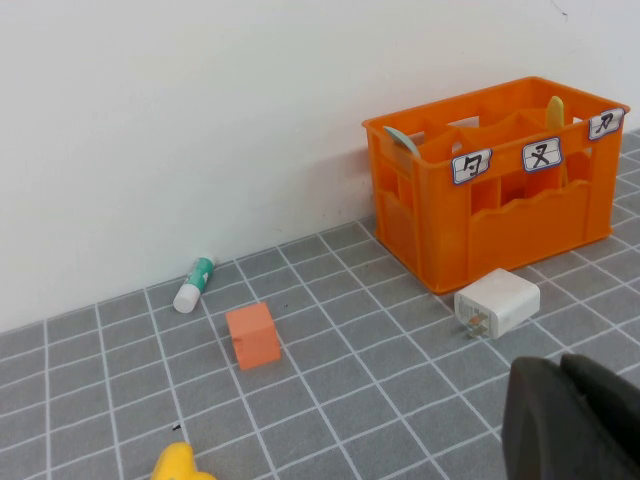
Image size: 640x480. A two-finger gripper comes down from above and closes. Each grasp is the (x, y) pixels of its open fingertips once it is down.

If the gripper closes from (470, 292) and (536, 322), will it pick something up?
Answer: No

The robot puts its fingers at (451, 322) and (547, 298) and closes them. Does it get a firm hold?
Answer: Yes

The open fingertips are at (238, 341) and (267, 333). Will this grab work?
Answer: No

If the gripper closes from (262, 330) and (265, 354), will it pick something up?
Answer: No

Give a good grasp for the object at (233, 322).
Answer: [[222, 354], [287, 334]]

